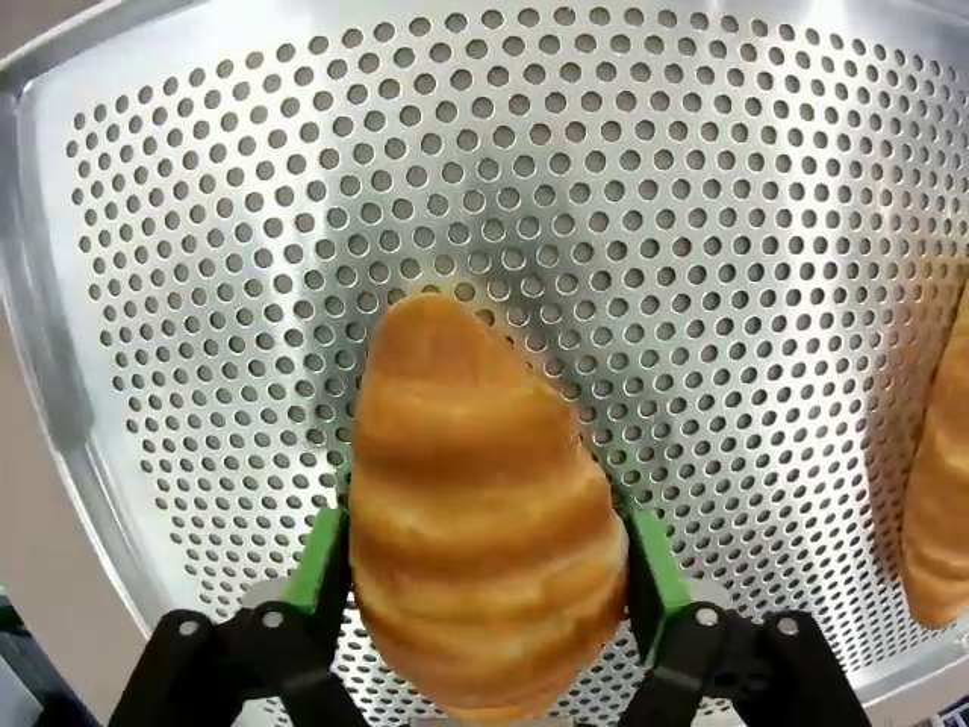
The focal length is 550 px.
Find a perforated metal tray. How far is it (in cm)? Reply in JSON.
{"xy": [698, 200], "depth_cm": 11.9}
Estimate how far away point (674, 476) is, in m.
0.147
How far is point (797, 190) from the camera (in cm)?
11.8
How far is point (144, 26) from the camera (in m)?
0.098
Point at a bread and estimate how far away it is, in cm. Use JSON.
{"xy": [489, 546], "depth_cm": 10.5}
